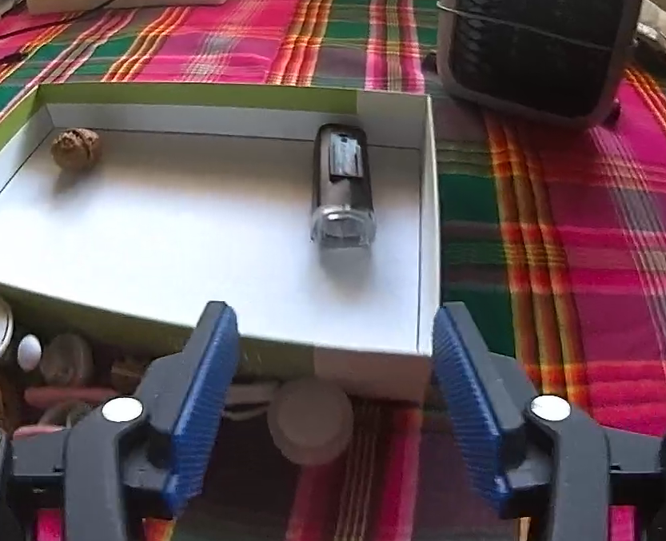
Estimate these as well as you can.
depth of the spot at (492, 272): 8.2 inches
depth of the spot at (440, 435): 6.5 inches
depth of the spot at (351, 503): 5.9 inches
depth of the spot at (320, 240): 8.4 inches
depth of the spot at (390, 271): 8.2 inches
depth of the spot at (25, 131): 9.8 inches
